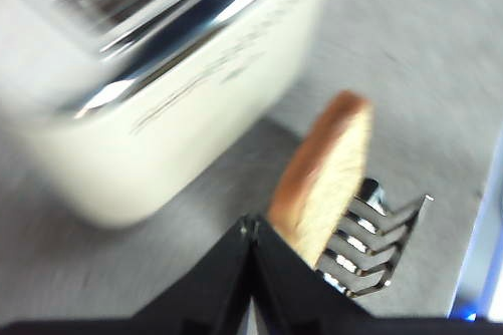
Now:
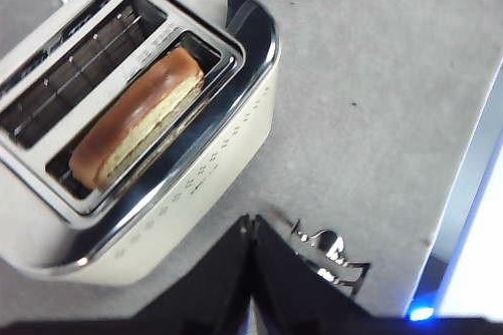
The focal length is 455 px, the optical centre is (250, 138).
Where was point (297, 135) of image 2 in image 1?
[329, 84]
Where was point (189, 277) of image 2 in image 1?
on the gripper
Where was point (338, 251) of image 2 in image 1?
[380, 200]
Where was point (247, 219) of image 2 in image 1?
on the gripper
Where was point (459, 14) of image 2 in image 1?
out of view
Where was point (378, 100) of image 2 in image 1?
[415, 54]
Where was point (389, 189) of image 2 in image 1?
[432, 140]
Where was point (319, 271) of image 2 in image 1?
[357, 221]
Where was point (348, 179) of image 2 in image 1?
[387, 128]
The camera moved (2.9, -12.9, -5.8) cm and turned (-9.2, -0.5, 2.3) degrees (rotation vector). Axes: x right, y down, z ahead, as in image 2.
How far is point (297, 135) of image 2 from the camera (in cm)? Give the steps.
In image 1: (329, 84)
Lens distortion: small
Without the rotation = (329, 84) rotated by (9.2, 0.5, -2.3) degrees = (332, 4)
Parallax in y = 4 - 135 = -131 px
Pixels from centre = 4 - 138 = -134 px
Depth = (focal length * move down - pixels from centre * move ahead) / parallax = (455 * (-12.9) - (-134) * (-5.8)) / (-131) = (-5869.5 - 777.2) / (-131) = -6646.7 / (-131) = 50.7 cm
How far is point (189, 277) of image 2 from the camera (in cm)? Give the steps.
In image 1: it moves with the camera, so can't triangulate
Depth ~ 9.3 cm
